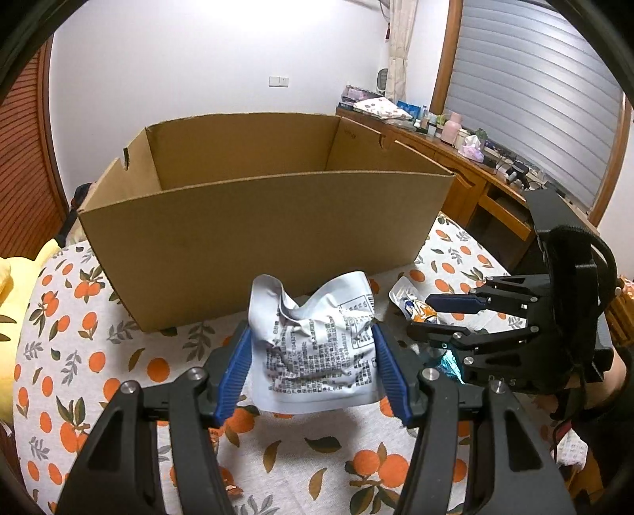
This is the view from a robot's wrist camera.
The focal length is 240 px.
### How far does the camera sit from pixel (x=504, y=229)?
Around 1158 mm.

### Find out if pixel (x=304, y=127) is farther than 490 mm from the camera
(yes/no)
No.

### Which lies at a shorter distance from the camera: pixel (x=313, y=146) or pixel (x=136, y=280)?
Pixel (x=136, y=280).

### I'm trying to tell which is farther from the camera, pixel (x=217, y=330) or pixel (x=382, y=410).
Pixel (x=217, y=330).

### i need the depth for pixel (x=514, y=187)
Around 949 mm.

